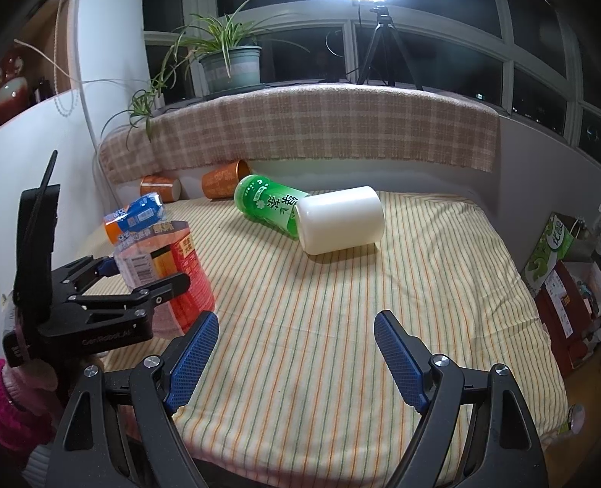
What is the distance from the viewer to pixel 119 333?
3.91 inches

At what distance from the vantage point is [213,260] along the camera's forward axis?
302mm

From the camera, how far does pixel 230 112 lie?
1.200ft

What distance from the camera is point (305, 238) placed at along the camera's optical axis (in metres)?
0.263

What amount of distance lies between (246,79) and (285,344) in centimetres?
51.6

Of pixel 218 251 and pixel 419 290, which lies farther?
pixel 218 251

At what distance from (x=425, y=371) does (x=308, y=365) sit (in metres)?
0.140

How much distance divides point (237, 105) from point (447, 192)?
0.435 m

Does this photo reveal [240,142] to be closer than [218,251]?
No

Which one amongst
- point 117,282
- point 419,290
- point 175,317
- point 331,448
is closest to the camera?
point 331,448

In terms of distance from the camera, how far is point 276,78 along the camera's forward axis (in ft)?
3.126

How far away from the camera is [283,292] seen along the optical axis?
25.3 cm

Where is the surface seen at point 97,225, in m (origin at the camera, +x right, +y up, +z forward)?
(-0.565, 0.057, 0.473)

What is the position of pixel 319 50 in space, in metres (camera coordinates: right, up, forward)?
(0.095, 0.908, 0.823)

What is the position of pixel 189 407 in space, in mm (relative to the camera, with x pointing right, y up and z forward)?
(-97, -143, 152)

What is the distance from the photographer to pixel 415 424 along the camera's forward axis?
12.9 centimetres

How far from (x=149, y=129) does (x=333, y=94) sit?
1.258ft

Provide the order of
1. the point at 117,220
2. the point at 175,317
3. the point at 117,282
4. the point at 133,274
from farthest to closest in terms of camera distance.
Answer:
the point at 117,220
the point at 117,282
the point at 175,317
the point at 133,274

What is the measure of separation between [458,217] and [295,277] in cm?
28.0

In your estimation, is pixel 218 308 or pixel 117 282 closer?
pixel 218 308

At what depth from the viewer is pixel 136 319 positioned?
0.107 meters

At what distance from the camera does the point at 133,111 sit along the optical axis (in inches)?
12.97
